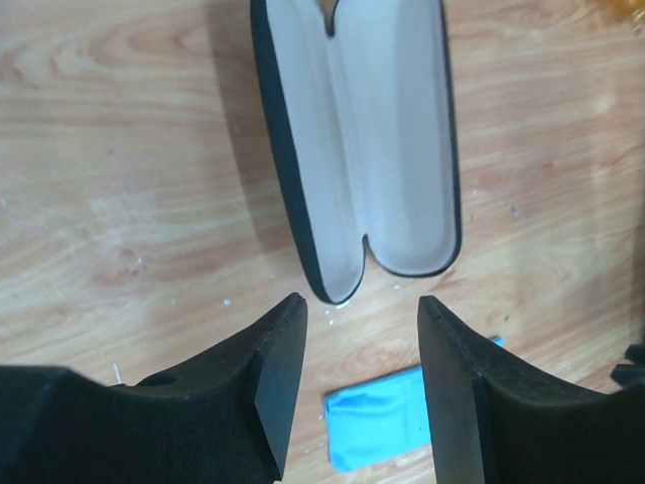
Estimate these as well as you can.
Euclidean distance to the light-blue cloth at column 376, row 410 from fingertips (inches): 7.0
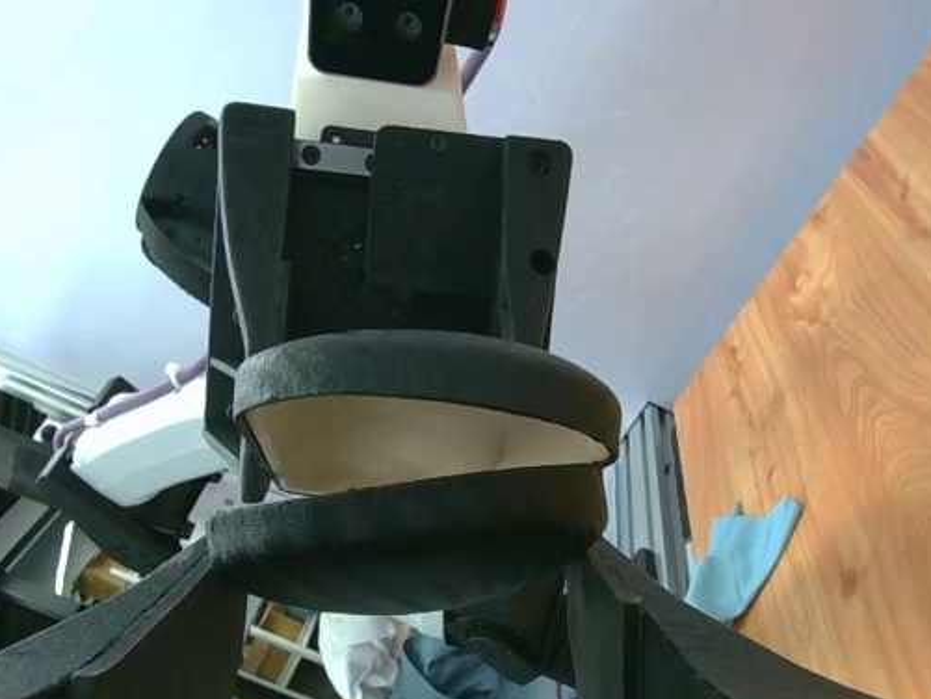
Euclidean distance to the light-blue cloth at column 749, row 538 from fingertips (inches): 15.8
